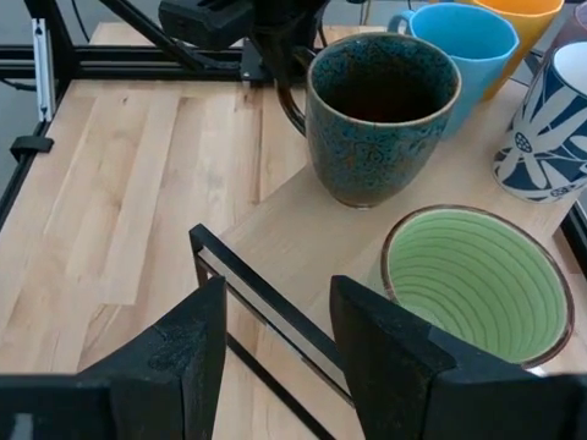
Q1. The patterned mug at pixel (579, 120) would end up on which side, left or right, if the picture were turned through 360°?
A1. right

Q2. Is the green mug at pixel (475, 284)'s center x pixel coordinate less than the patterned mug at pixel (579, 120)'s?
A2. yes

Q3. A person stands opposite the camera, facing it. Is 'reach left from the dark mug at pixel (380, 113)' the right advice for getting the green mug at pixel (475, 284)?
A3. yes

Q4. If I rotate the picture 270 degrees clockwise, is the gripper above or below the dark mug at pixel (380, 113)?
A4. below

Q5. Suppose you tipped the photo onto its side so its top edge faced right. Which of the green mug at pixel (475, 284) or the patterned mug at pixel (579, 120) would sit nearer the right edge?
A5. the patterned mug

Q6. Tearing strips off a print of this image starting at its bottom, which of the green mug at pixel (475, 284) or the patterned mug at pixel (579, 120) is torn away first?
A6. the green mug

